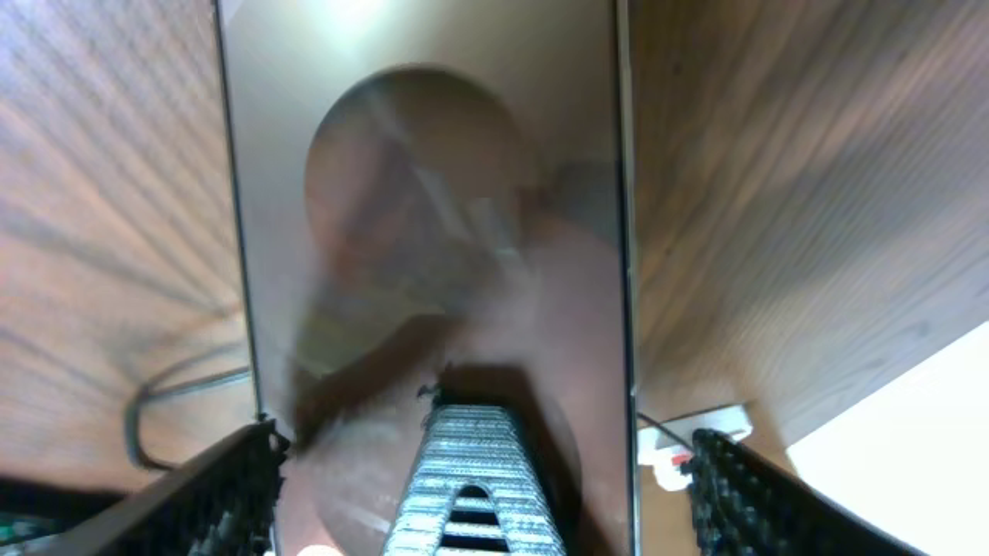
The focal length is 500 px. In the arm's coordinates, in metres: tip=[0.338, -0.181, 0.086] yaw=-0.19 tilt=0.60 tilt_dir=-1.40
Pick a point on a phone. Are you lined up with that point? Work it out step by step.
Phone: pixel (430, 291)
Going straight down, the gripper lands at: (493, 456)
Error right in the image: about -0.005 m
Error up in the image: about 0.017 m
Image right, in the arm's axes = (cos(yaw), sin(yaw)) = (cos(-0.19), sin(-0.19)) = (0.982, -0.189)
Image up, in the arm's axes = (-sin(yaw), cos(yaw)) = (0.189, 0.982)
Move = error right * image right + error up * image up = -0.005 * (0.982, -0.189) + 0.017 * (0.189, 0.982) = (-0.002, 0.018) m
Goal = tip + move = (0.338, -0.181) + (-0.002, 0.018) = (0.336, -0.163) m
Length of the move = sqrt((-0.002)^2 + 0.018^2) = 0.018 m
Lined up (within 0.02 m)? 0.018 < 0.02, so yes
